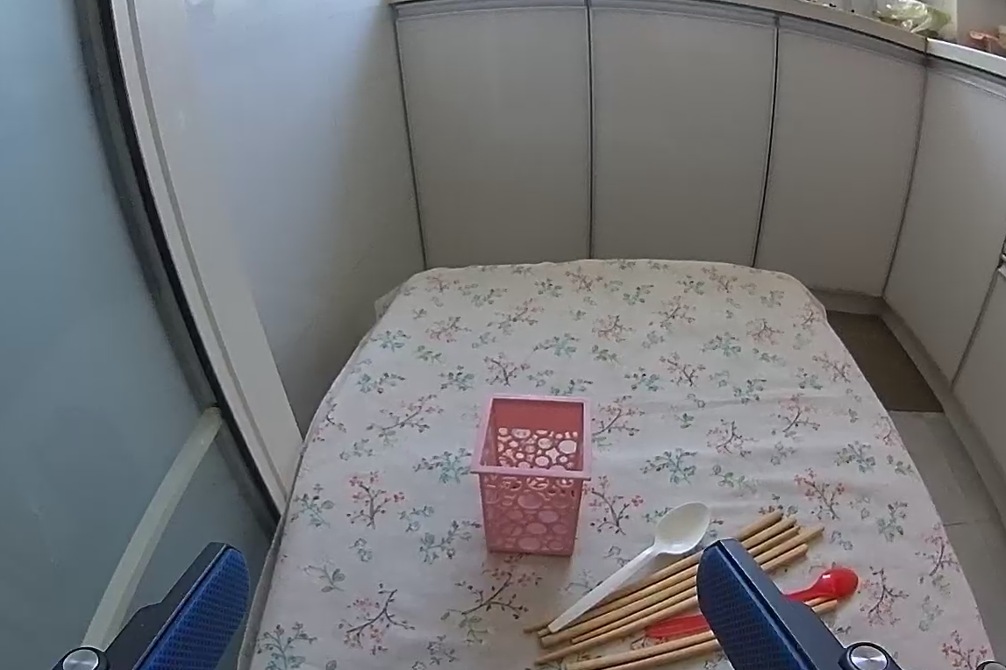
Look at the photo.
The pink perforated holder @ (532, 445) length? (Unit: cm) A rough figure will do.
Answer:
Best guess, 12 cm.
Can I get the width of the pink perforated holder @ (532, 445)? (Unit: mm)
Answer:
About 72 mm across.
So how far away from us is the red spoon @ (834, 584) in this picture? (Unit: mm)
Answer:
I'd estimate 343 mm.
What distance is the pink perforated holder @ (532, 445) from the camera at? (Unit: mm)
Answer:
I'd say 421 mm.
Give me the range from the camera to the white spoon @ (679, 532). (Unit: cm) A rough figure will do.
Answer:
Around 40 cm.
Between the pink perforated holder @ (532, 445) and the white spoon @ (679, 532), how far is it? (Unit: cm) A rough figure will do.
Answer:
Estimated: 14 cm.
